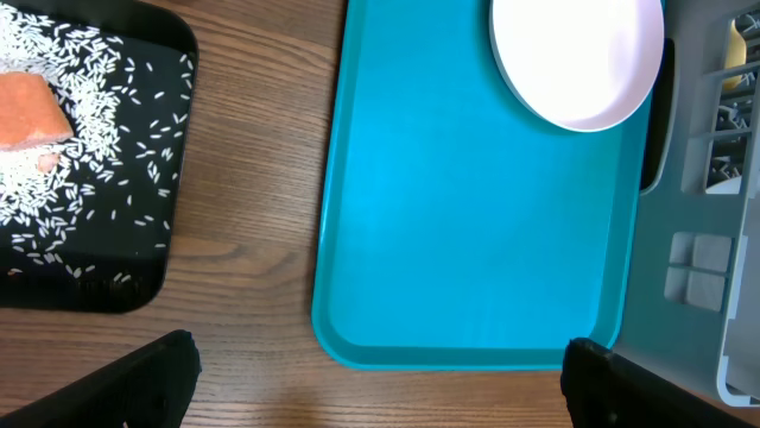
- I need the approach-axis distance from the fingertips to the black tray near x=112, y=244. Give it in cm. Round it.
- 15 cm.
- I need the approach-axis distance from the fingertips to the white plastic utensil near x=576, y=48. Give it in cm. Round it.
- 32 cm.
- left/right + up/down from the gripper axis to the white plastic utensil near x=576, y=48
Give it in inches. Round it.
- Right 7 in and up 2 in.
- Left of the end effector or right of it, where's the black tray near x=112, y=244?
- Left.
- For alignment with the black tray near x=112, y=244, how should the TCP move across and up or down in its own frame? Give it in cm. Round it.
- Left 18 cm and down 6 cm.
